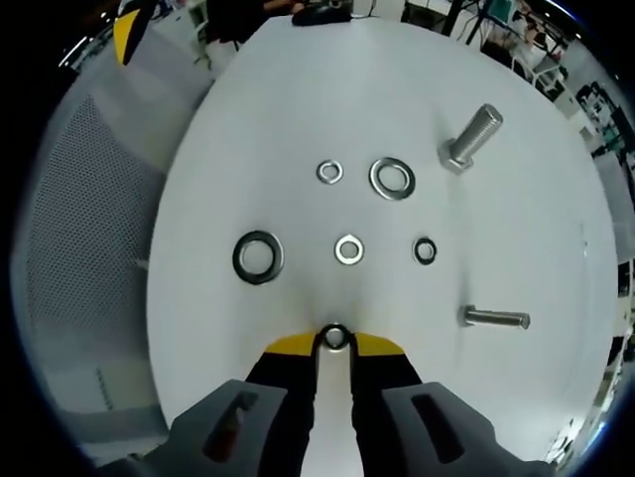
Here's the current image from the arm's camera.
Input: Distance, the thin small bolt at (494, 317) to the large upright bolt at (472, 137) (inches)?
Output: 4.8 in
Input: What is the depth value of the thin small bolt at (494, 317) (inches)?
Output: 3.4 in
Input: Find the distance between the large upright bolt at (472, 137) and the camera. Give it in inches.
Output: 4.4 in
Input: How far apart, point to point, are the surface at (379, 88) and the surface at (416, 385) (inches)?
Output: 9.4 in
Input: Using depth, how far is the surface at (334, 314) from the surface at (442, 137) (inches)?
Output: 7.0 in
Input: For the surface at (186, 259) and the surface at (416, 385), which is farther from the camera?
Output: The surface at (186, 259)
Input: How far off is the surface at (442, 137) from whoever took this picture (inches)?
Output: 6.1 in
